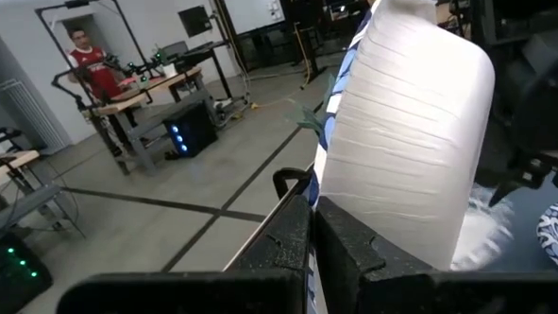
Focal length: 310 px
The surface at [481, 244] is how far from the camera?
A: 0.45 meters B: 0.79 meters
A
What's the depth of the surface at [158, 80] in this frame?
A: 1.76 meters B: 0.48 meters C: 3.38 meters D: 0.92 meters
C
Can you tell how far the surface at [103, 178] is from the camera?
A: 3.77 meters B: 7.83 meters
A
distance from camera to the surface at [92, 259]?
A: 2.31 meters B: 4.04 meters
A
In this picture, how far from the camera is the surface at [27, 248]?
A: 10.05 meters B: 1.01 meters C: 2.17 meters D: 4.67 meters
C
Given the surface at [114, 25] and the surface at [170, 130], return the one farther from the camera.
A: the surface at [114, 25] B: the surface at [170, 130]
A
